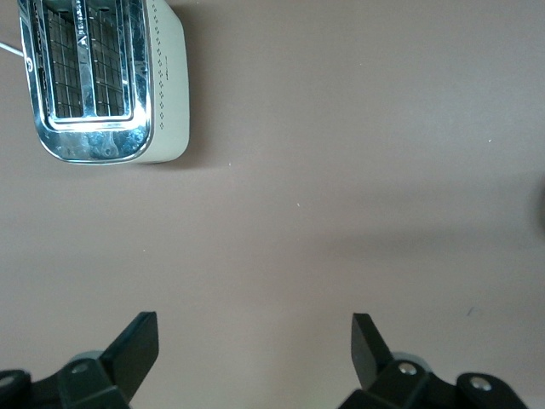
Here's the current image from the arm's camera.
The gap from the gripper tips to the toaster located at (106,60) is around 16.1 inches.
